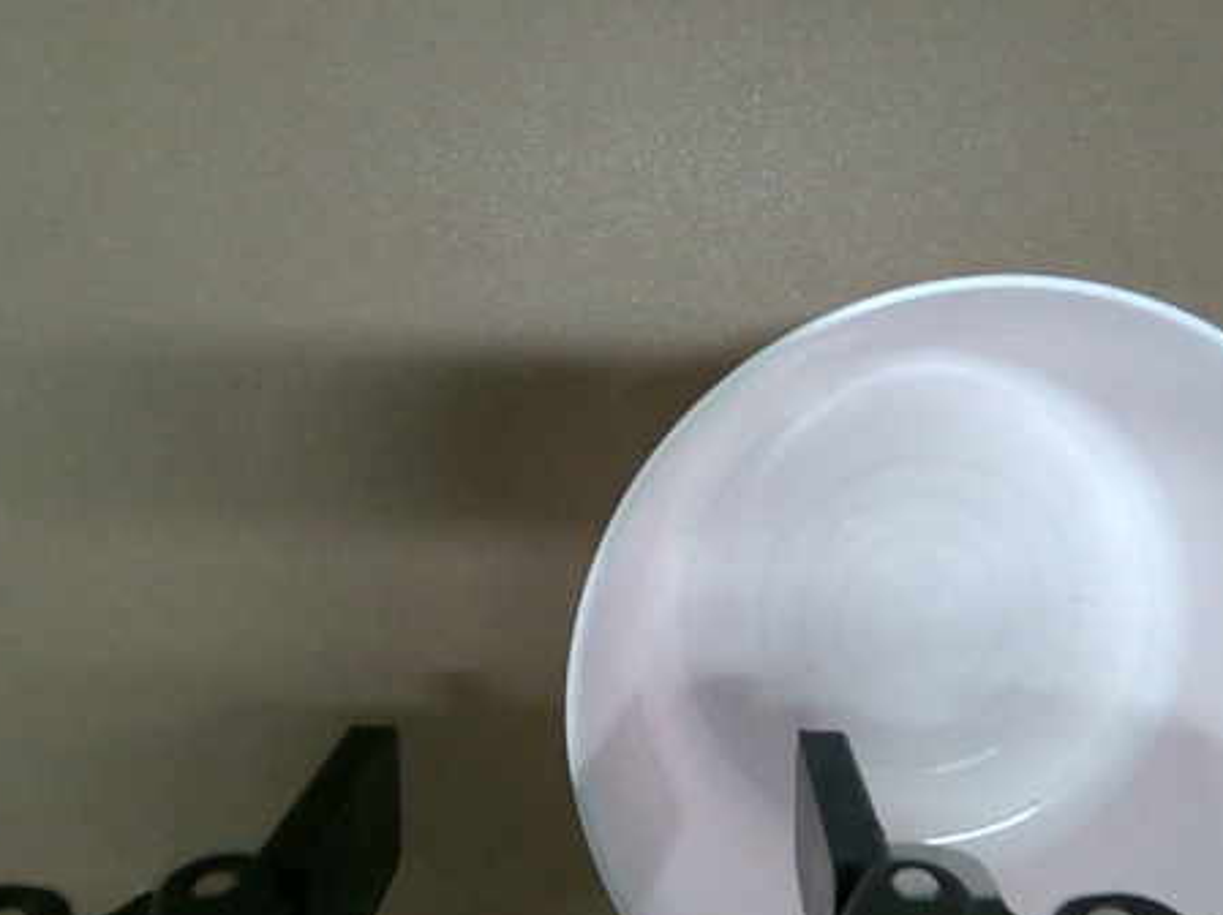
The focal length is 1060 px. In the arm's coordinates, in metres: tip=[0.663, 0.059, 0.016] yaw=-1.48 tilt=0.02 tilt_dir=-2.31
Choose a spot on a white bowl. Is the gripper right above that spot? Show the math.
White bowl: pixel (1020, 532)
Where the gripper would land: (596, 778)
Error right in the picture: about 0.075 m
Error up in the picture: about 0.031 m
Picture right, in the arm's axes = (cos(yaw), sin(yaw)) = (cos(-1.48), sin(-1.48)) = (0.091, -0.996)
Picture up, in the arm's axes = (-sin(yaw), cos(yaw)) = (0.996, 0.091)
Move = error right * picture right + error up * picture up = 0.075 * (0.091, -0.996) + 0.031 * (0.996, 0.091) = (0.038, -0.072) m
Goal = tip + move = (0.663, 0.059) + (0.038, -0.072) = (0.701, -0.013) m
Distance to move = sqrt(0.038^2 + (-0.072)^2) = 0.081 m
Lined up (within 0.02 m)? 0.081 >= 0.02, so no
